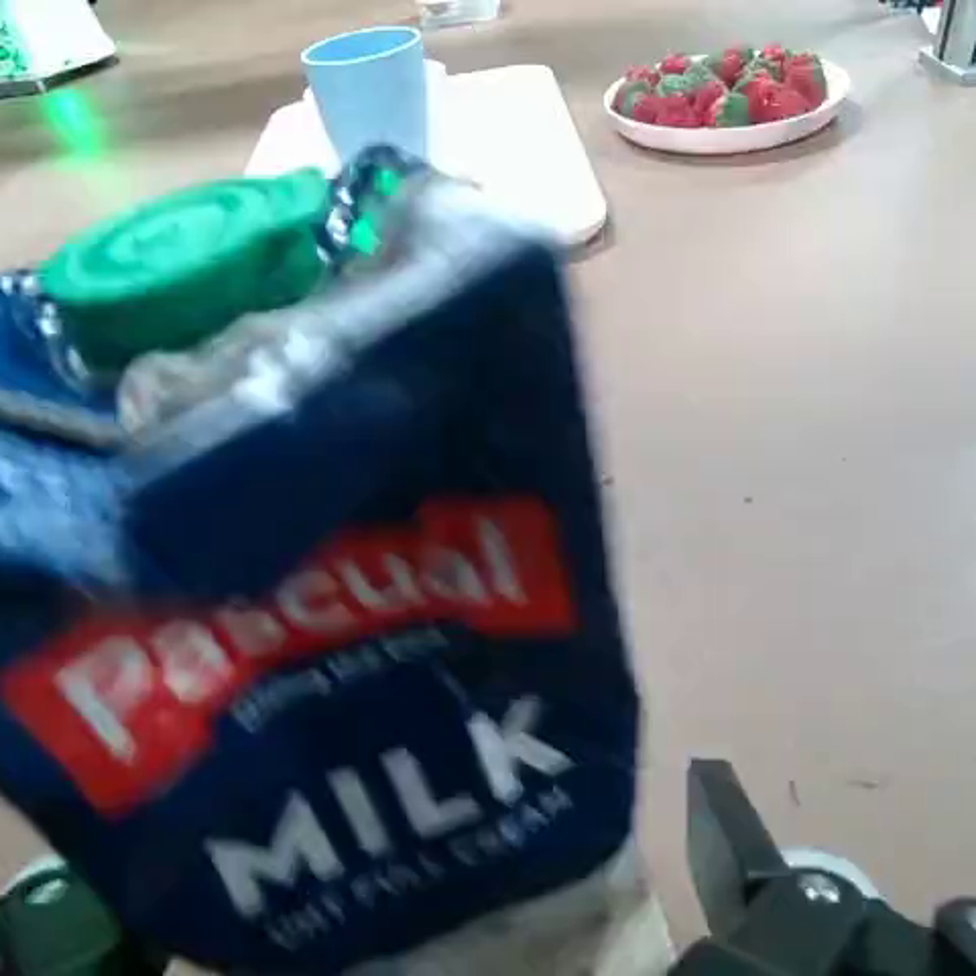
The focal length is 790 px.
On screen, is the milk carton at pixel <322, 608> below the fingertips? No.
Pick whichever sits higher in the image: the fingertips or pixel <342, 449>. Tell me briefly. In the image, pixel <342, 449> appears higher than the fingertips.
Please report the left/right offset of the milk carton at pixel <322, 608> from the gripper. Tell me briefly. About 0.9 cm to the left.
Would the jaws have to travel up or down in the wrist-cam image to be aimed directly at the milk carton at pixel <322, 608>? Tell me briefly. Should be up.
